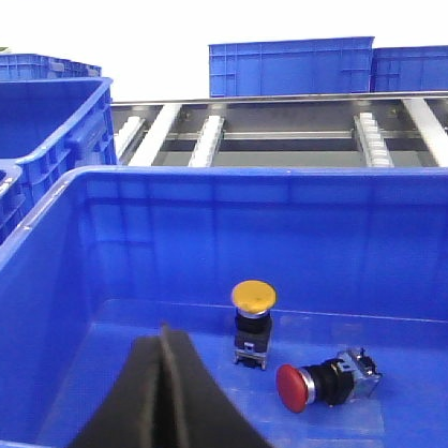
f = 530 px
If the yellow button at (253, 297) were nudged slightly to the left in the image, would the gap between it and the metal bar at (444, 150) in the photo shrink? no
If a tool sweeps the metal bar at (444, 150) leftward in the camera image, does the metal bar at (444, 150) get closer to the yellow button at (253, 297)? yes
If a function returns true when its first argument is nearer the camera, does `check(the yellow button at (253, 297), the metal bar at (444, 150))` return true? yes
